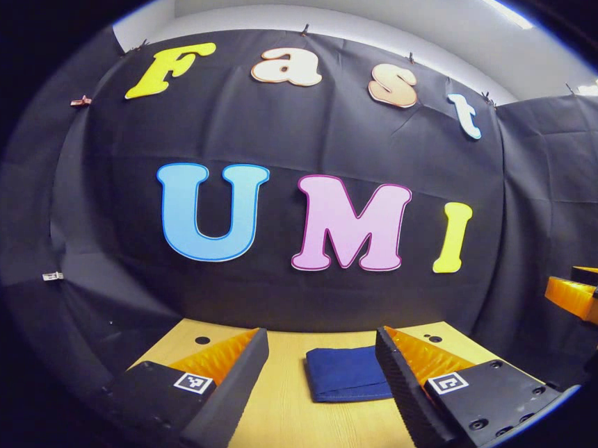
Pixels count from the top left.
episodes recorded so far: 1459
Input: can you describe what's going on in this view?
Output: a gripper with two dark and orange fingers is held over a light wooden table with a folded blue cloth on it. behind the table hangs a black curtain with big colourful letters spelling fast umi.
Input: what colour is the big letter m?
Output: pink or light purple
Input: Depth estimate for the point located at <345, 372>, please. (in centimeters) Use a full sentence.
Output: From where the picture was taken, the point located at <345, 372> is about 45.3 centimetres away.
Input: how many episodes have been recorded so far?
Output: 1459 episodes
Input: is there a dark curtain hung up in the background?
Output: yes, there is
